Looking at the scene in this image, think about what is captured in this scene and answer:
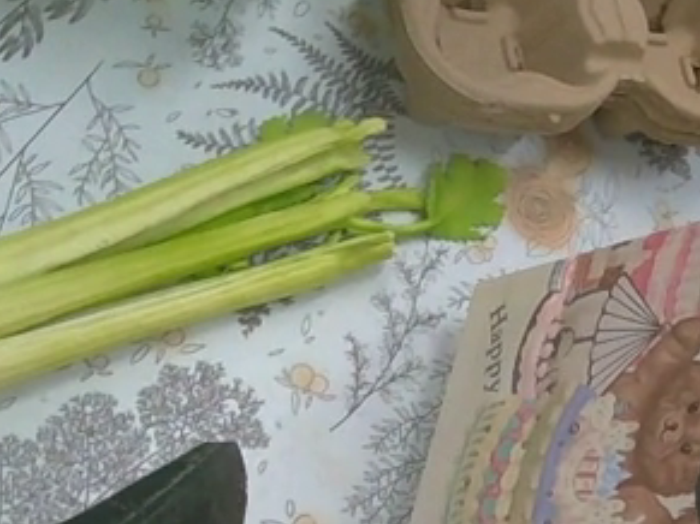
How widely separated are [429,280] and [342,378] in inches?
2.52

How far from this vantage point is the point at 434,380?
409 millimetres

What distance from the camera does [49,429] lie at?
13.74 inches

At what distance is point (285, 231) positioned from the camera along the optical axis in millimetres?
384

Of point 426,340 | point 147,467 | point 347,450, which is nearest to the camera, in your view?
point 147,467

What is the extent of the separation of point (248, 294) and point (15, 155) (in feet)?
0.336

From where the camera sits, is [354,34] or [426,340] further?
[354,34]

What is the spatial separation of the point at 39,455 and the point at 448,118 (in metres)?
0.212

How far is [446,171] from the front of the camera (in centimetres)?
44.8

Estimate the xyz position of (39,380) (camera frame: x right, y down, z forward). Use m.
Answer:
(-0.111, 0.044, 0.354)

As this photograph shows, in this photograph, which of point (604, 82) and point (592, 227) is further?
point (592, 227)

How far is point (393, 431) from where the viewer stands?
0.394 metres

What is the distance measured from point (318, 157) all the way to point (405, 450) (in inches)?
5.06

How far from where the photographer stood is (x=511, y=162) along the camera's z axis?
0.466 meters

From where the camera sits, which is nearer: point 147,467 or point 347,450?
point 147,467

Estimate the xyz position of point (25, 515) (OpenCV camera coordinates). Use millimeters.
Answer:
(-111, 88, 336)

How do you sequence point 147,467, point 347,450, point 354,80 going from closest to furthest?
point 147,467 < point 347,450 < point 354,80

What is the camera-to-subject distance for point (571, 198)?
0.471 metres

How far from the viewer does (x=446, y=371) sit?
41.2cm

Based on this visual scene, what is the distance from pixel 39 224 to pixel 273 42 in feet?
0.475

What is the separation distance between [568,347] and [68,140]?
0.701 ft

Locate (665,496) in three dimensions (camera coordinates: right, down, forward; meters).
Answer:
(0.086, 0.064, 0.244)

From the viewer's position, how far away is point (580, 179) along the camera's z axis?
47.8cm
